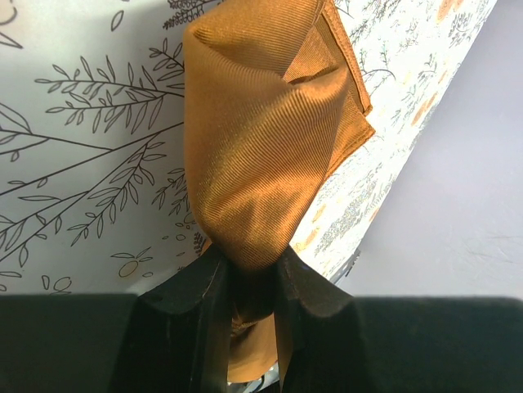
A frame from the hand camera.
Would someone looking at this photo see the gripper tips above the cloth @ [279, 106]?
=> No.
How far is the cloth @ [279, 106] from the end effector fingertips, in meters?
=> 0.074 meters.
